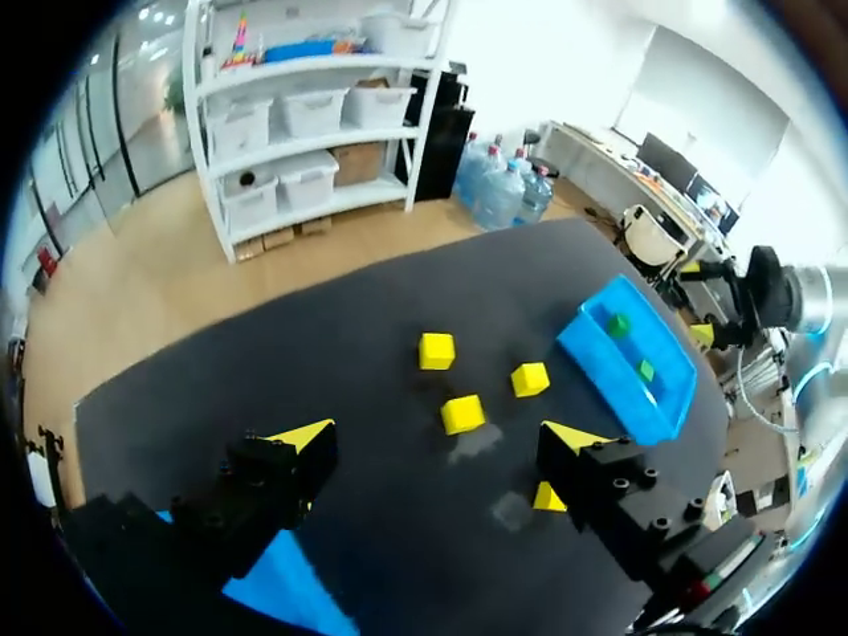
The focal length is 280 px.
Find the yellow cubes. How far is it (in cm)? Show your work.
Location: (463, 415)
Edge pixels: (443, 419), (483, 409)
Size in the image = √((483 − 443)² + (419 − 409)²) = 41 px
True size ≈ 4.0 cm
Depth = focal length × true size / size in the image = 280 × 4.0 / 41 = 27.3 cm
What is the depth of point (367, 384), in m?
0.284
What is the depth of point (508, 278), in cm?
42.5
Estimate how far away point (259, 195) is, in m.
1.013
